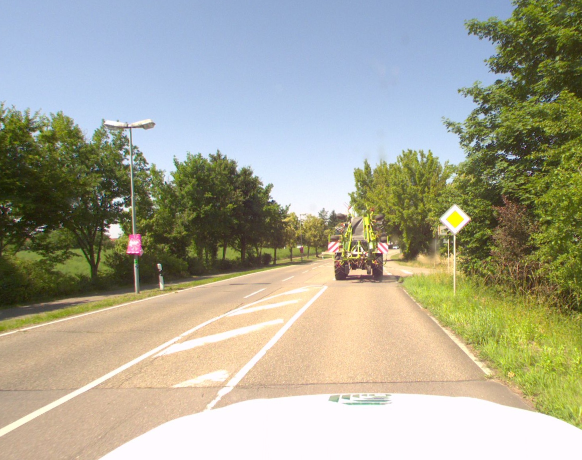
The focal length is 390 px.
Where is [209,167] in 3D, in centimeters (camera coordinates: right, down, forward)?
(-656, -516, 3463)

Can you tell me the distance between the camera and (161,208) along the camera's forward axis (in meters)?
30.9

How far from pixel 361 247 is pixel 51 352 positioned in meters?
12.3

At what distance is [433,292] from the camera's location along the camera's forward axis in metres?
11.2

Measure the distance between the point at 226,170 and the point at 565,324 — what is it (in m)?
34.4

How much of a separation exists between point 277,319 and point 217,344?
2.18 metres

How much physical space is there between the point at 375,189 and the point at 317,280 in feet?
99.4

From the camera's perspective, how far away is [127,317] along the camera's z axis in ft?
32.1

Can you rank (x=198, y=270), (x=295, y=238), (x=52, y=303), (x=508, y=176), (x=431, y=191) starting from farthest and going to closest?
(x=295, y=238)
(x=431, y=191)
(x=198, y=270)
(x=52, y=303)
(x=508, y=176)

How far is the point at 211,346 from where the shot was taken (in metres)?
6.51

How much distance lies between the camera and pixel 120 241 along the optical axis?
3020cm

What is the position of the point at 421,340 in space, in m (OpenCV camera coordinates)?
(2.15, 1.78, 6.00)

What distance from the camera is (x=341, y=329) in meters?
7.21

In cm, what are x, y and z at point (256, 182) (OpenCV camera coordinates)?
(-301, -456, 3937)

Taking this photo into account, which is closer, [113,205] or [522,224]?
[522,224]

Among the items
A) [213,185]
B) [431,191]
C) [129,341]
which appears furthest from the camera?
[431,191]

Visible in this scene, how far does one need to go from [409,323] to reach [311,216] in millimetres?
70993

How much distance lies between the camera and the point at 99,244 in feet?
80.8

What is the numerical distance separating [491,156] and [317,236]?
6658 cm

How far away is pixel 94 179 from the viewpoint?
74.1ft

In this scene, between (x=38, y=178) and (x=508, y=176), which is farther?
(x=38, y=178)

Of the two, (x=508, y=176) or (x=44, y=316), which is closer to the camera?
(x=508, y=176)

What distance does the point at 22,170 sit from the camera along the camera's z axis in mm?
18133
